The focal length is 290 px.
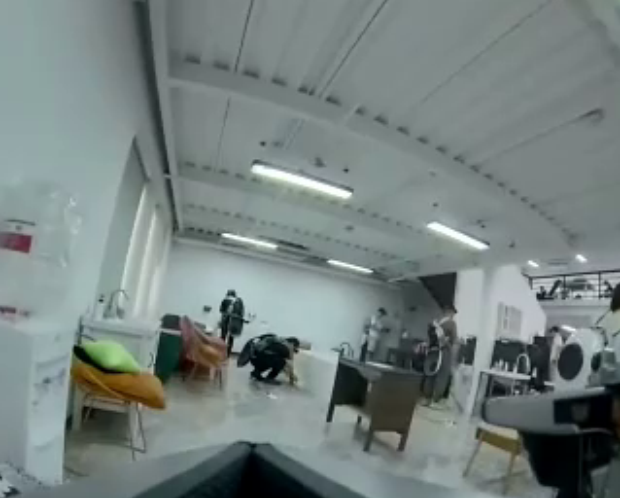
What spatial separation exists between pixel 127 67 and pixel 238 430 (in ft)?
9.50

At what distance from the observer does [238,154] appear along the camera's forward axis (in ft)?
11.53

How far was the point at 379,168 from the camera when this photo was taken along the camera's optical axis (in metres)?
3.47

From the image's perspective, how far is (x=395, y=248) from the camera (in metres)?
5.29

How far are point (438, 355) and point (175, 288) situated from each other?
441.7cm

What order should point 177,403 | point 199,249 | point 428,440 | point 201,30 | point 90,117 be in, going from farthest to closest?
point 199,249 → point 428,440 → point 177,403 → point 201,30 → point 90,117

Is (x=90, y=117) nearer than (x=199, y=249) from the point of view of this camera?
Yes

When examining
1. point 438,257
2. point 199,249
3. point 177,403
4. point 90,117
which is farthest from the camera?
point 438,257

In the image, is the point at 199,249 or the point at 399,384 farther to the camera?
the point at 199,249

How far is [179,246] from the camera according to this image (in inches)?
172.97

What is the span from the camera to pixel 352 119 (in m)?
2.60

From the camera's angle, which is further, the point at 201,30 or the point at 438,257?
the point at 438,257

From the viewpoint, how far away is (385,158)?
128.58 inches

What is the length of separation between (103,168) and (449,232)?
409.2 cm

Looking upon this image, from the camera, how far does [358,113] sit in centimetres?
263.8

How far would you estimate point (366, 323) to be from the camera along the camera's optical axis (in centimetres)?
519.8

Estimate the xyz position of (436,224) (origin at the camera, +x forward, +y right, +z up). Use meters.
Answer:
(3.992, 1.701, 0.351)

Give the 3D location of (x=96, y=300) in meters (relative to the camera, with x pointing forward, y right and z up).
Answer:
(1.673, -1.473, -0.320)

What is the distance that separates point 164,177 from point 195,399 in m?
2.93

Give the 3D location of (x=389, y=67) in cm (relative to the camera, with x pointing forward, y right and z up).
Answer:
(209.1, 62.0, 134.4)

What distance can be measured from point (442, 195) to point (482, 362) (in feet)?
9.56

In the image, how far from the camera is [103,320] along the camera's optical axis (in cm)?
161.8

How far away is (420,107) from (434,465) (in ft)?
9.82
